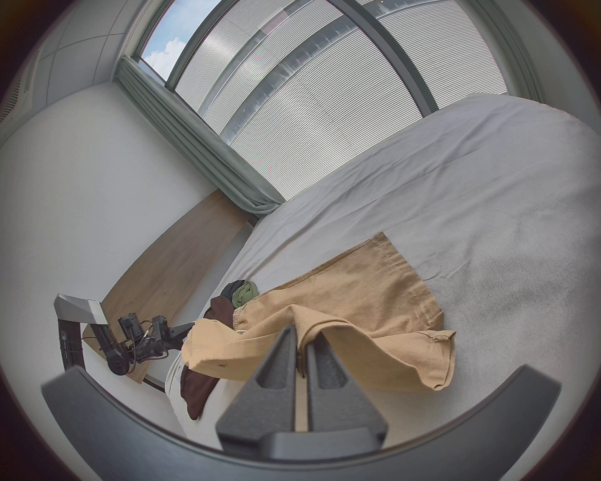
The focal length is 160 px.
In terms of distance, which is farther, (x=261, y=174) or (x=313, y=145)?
(x=261, y=174)

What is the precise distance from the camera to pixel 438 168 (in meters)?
0.34

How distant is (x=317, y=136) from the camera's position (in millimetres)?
1047

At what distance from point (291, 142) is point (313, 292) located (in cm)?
114.6

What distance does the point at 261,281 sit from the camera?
584mm

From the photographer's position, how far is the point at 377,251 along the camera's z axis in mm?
304

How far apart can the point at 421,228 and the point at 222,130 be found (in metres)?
1.51

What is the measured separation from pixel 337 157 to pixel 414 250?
3.535ft

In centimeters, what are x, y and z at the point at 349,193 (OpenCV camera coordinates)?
(19.3, -18.1, 60.0)

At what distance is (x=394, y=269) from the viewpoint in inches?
9.64

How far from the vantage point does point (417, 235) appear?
0.27 metres

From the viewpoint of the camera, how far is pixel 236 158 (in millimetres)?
1169

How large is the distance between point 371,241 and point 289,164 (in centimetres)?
109.9

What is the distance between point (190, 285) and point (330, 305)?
3.123 feet

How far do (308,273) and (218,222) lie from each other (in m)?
1.06

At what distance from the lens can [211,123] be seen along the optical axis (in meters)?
1.08

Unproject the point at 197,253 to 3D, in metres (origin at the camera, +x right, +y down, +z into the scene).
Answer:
(-0.698, 0.085, 0.985)

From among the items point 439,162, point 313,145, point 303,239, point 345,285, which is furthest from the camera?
point 313,145

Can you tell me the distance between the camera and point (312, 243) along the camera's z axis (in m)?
0.53

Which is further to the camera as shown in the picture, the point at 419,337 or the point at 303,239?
the point at 303,239

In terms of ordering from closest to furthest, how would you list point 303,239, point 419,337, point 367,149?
point 419,337 < point 303,239 < point 367,149

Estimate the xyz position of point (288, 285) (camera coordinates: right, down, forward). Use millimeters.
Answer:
(-32, 122, 433)
